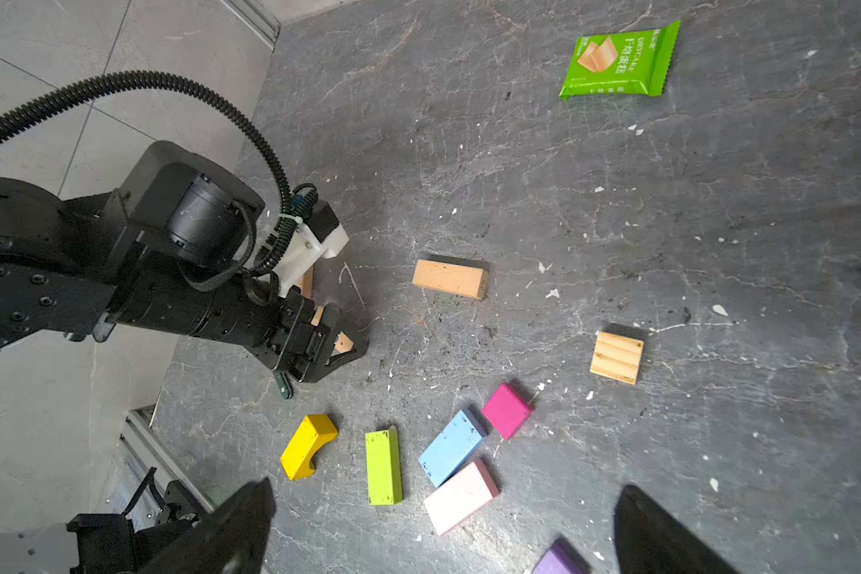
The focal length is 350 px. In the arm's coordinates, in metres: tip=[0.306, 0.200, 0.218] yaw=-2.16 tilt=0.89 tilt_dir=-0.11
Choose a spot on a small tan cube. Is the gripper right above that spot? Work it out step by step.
Small tan cube: pixel (618, 351)
Spot straight below the gripper: (572, 441)
Offset right in the image ≈ 0.041 m
Offset up in the image ≈ 0.059 m
Image right, in the arm's axes = (cos(yaw), sin(yaw)) = (cos(-2.16), sin(-2.16)) = (-0.556, -0.831)
Image up, in the arm's axes = (-sin(yaw), cos(yaw)) = (0.831, -0.556)
Move = offset right · image right + offset up · image up = 0.041 · (-0.556, -0.831) + 0.059 · (0.831, -0.556) = (0.026, -0.067) m
Target = tip + move = (0.306, 0.200) + (0.026, -0.067) = (0.332, 0.133) m
Distance to move = √(0.026² + (-0.067)²) = 0.072 m
Lined up (within 0.02 m)? 0.072 ≥ 0.02, so no
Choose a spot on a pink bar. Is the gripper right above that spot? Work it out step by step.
Pink bar: pixel (468, 488)
Spot straight below the gripper: (572, 441)
Offset right in the image ≈ -0.081 m
Offset up in the image ≈ -0.035 m
Image right, in the arm's axes = (cos(yaw), sin(yaw)) = (cos(-2.16), sin(-2.16)) = (-0.556, -0.831)
Image up, in the arm's axes = (-sin(yaw), cos(yaw)) = (0.831, -0.556)
Move = offset right · image right + offset up · image up = -0.081 · (-0.556, -0.831) + (-0.035) · (0.831, -0.556) = (0.016, 0.087) m
Target = tip + move = (0.306, 0.200) + (0.016, 0.087) = (0.322, 0.287) m
Distance to move = √(0.016² + 0.087²) = 0.088 m
Lined up (within 0.02 m)? 0.088 ≥ 0.02, so no
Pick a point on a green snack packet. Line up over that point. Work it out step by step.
Green snack packet: pixel (618, 63)
Spot straight below the gripper: (572, 441)
Offset right in the image ≈ 0.071 m
Offset up in the image ≈ 0.281 m
Image right, in the arm's axes = (cos(yaw), sin(yaw)) = (cos(-2.16), sin(-2.16)) = (-0.556, -0.831)
Image up, in the arm's axes = (-sin(yaw), cos(yaw)) = (0.831, -0.556)
Move = offset right · image right + offset up · image up = 0.071 · (-0.556, -0.831) + 0.281 · (0.831, -0.556) = (0.194, -0.215) m
Target = tip + move = (0.306, 0.200) + (0.194, -0.215) = (0.500, -0.015) m
Distance to move = √(0.194² + (-0.215)²) = 0.290 m
Already lined up (within 0.02 m)? 0.290 ≥ 0.02, so no
